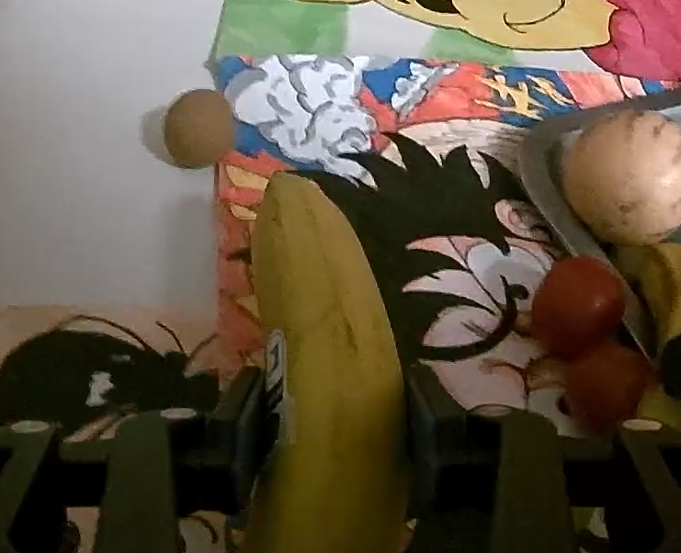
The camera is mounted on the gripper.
1. How far are the banana near [330, 372] and the spot at [206, 202] from each other?
118 mm
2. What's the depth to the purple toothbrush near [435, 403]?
Purple toothbrush not found
